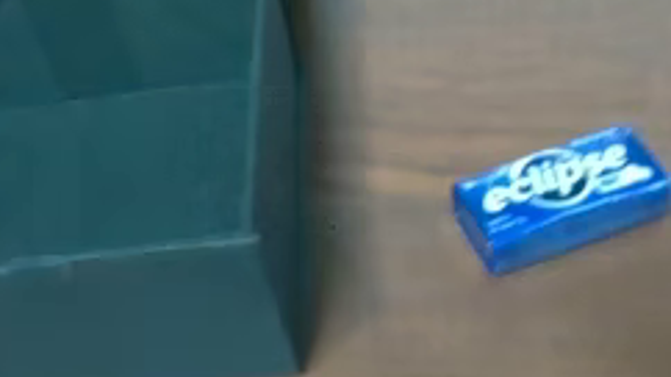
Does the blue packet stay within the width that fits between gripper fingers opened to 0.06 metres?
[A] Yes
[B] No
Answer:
A
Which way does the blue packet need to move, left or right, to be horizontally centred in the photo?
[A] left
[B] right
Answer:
A
